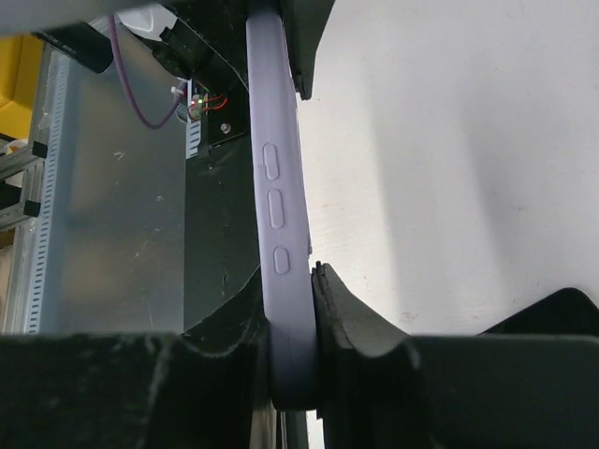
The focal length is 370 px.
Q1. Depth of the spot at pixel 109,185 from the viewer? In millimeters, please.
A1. 599 mm

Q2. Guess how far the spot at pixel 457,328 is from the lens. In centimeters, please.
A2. 31.7 cm

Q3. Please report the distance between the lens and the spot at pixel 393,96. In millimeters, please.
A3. 393 mm

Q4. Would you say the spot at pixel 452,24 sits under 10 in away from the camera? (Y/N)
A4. N

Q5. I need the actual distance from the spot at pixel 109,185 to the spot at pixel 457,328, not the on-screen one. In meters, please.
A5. 0.558 m

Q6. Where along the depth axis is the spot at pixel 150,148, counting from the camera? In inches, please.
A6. 22.4 in

